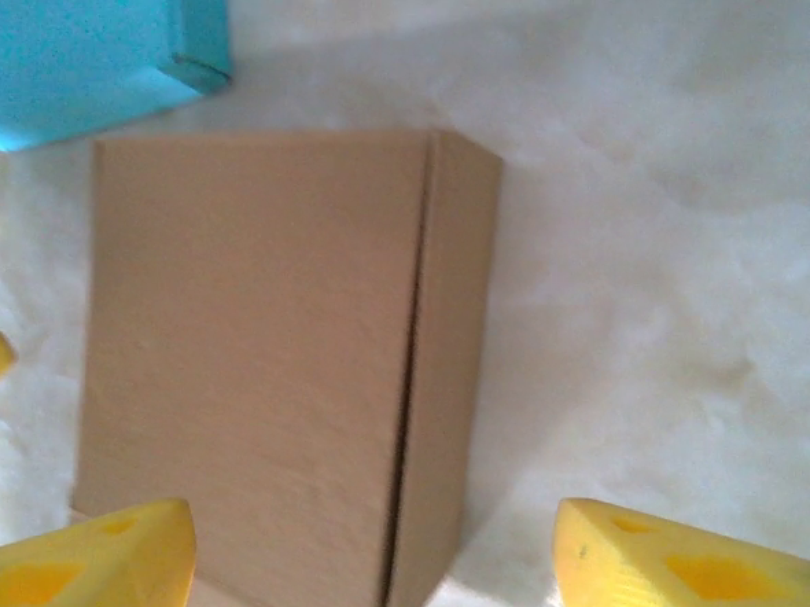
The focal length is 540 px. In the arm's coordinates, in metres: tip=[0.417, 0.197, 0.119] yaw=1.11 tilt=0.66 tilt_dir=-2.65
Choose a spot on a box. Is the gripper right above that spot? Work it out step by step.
Box: pixel (290, 295)
Going straight down, the gripper lands at: (539, 400)
Offset right in the picture ≈ -0.061 m
Offset up in the picture ≈ 0.037 m
Picture right, in the arm's axes = (cos(yaw), sin(yaw)) = (cos(1.11), sin(1.11)) = (0.445, 0.896)
Picture up, in the arm's axes = (-sin(yaw), cos(yaw)) = (-0.896, 0.445)
Move = offset right × picture right + offset up × picture up = -0.061 × (0.445, 0.896) + 0.037 × (-0.896, 0.445) = (-0.060, -0.038) m
Goal = tip + move = (0.417, 0.197) + (-0.060, -0.038) = (0.357, 0.159) m
Length of the move = √((-0.060)² + (-0.038)²) = 0.071 m
Lined up (within 0.02 m)? 0.071 ≥ 0.02, so no
